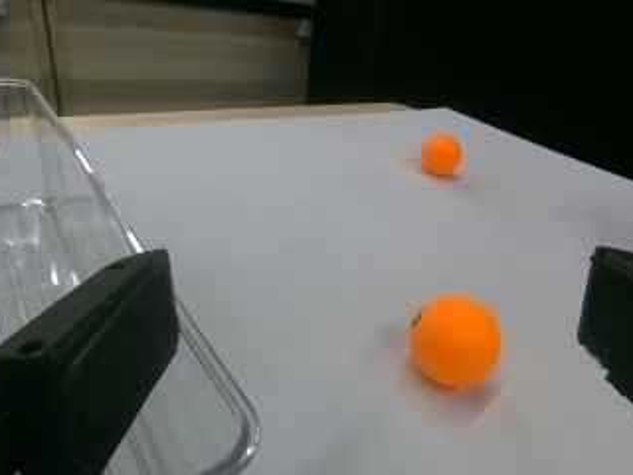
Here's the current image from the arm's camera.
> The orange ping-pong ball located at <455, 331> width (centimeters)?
That'd be about 3.7 cm.
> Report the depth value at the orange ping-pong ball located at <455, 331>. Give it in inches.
The camera is 7.0 in from the orange ping-pong ball located at <455, 331>.
